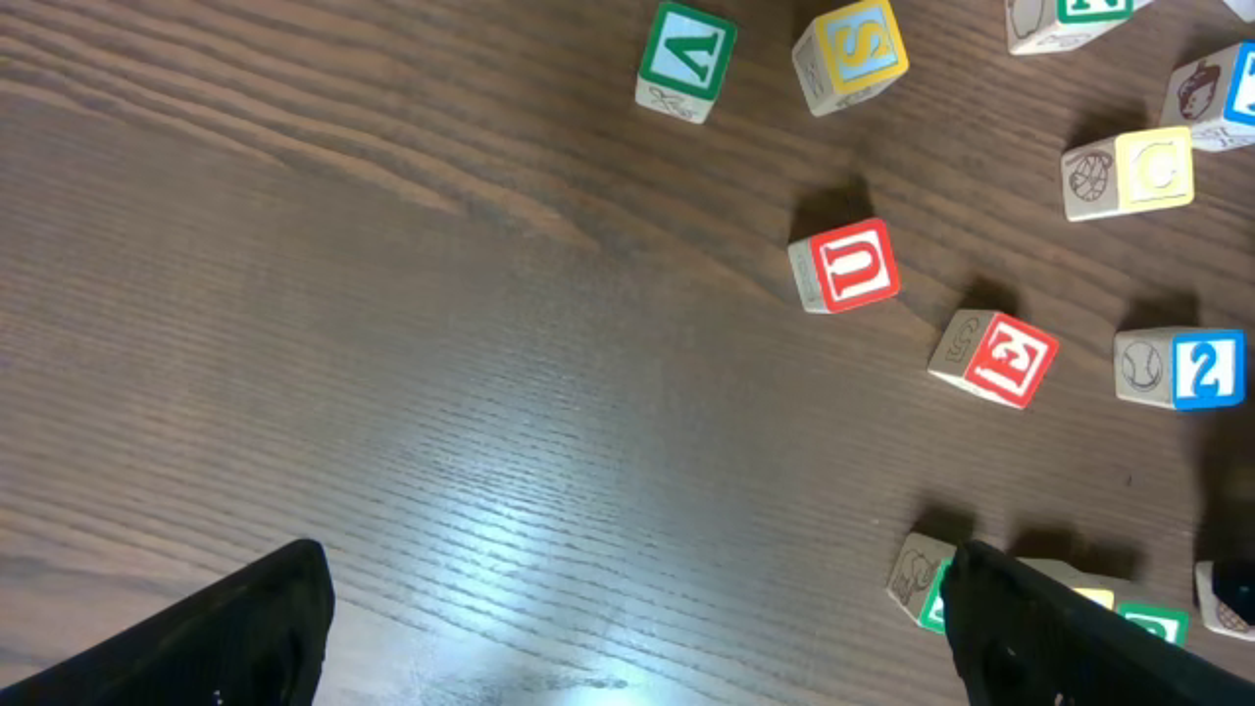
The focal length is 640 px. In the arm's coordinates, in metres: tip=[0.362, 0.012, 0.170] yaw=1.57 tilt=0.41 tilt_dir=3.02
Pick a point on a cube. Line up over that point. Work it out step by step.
Cube: at (681, 75)
Where the gripper would land: (608, 410)
Offset right in the image ≈ 0.025 m
Offset up in the image ≈ 0.128 m
Image right, in the arm's axes = (cos(yaw), sin(yaw)) = (cos(1.57), sin(1.57)) = (0.001, 1.000)
Image up, in the arm's axes = (-sin(yaw), cos(yaw)) = (-1.000, 0.001)
Move = offset right · image right + offset up · image up = 0.025 · (0.001, 1.000) + 0.128 · (-1.000, 0.001) = (-0.128, 0.025) m
Target = tip + move = (0.362, 0.012) + (-0.128, 0.025) = (0.234, 0.037) m
Length of the move = √((-0.128)² + 0.025²) = 0.130 m
Lined up already (within 0.02 m)? 0.130 ≥ 0.02, so no
